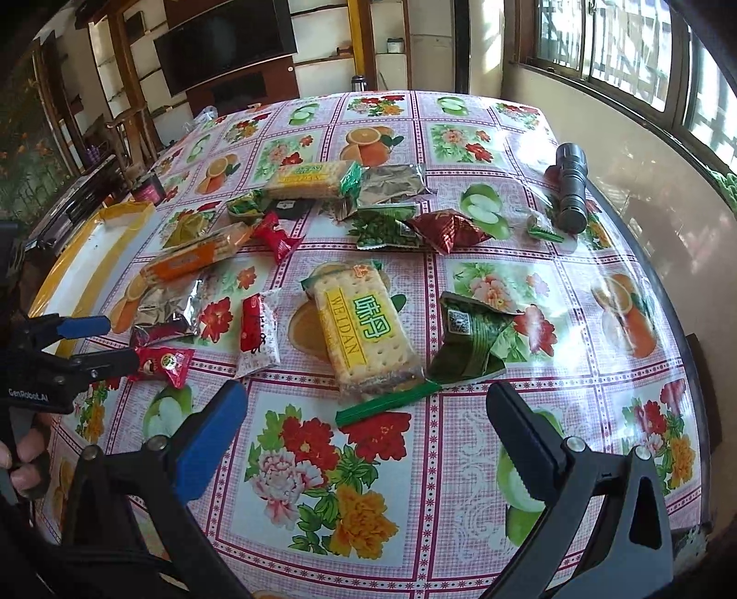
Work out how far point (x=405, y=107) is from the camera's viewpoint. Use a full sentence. Point (x=405, y=107) lies at roughly 36.2 cm from the camera.
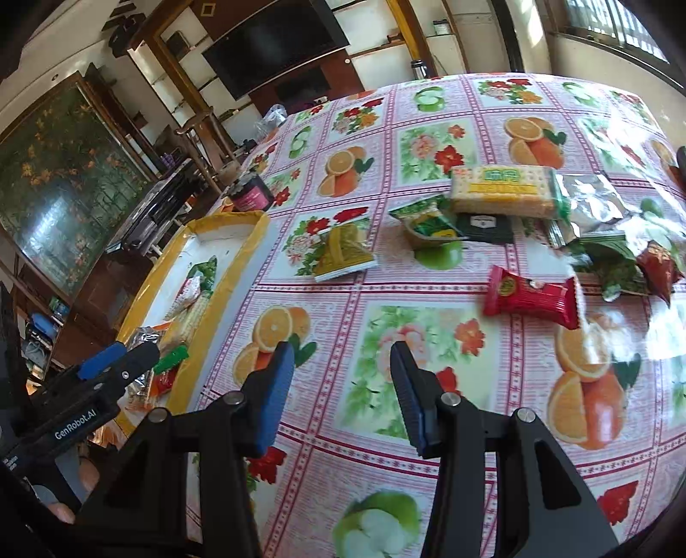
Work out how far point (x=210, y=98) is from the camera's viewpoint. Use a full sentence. Point (x=210, y=98) lies at roughly 203.7 cm from the camera.
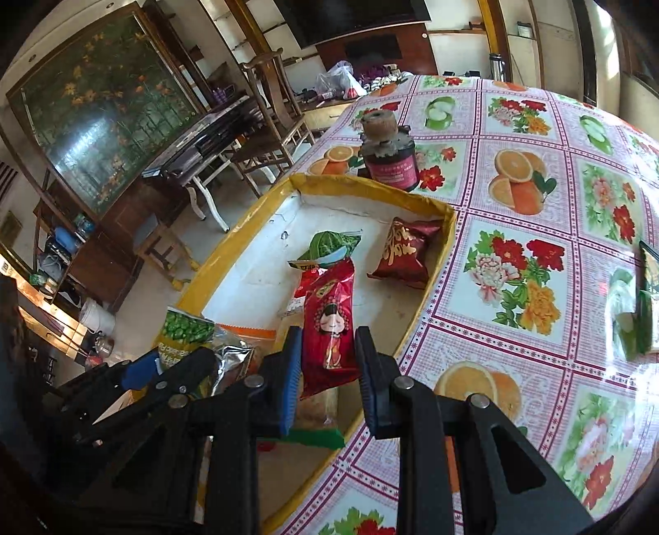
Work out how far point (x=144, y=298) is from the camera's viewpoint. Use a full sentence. Point (x=144, y=298) lies at roughly 180.1 cm from the camera.
